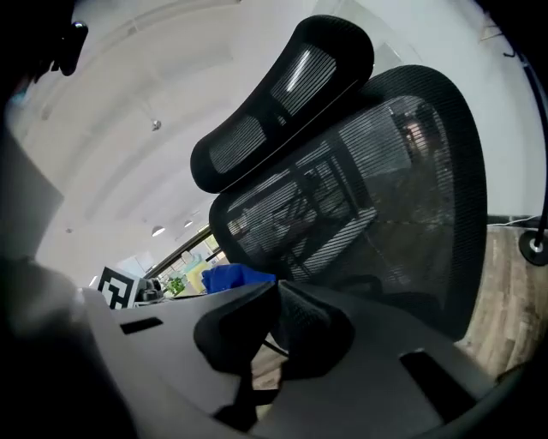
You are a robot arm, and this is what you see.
From the surface at 383,262 to the blue cloth @ 234,275 it is 0.224 m.
From where the picture was taken, the blue cloth @ 234,275 is about 0.188 m away.
Of the surface at 234,223 and the surface at 384,165, the shallower in depth is the surface at 384,165.
Of the two, the surface at 180,189 and the surface at 318,225, the farther is the surface at 180,189.
The depth of the surface at 336,205 is 0.172 m.
The distance separating the surface at 336,205 and the surface at 234,223 is roughly 0.212 m.
The scene depth at the surface at 391,260 is 0.143 m.
